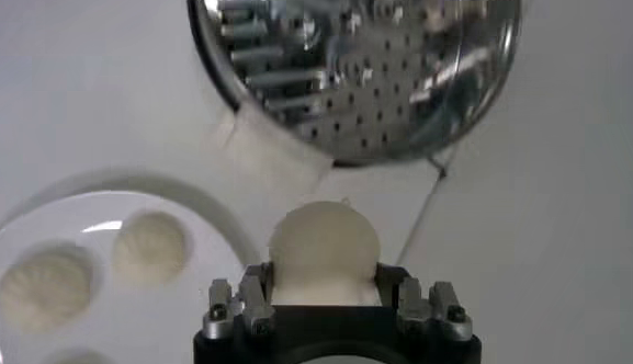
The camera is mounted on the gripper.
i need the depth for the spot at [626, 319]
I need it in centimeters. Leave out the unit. 74.4
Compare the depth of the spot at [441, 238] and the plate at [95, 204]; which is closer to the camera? plate at [95, 204]
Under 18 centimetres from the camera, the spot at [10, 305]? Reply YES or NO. NO
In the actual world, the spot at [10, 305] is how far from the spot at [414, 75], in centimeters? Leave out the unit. 46.8
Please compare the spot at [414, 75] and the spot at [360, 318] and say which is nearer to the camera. spot at [360, 318]
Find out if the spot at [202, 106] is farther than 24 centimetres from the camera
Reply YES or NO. YES
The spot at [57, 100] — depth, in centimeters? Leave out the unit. 39.6
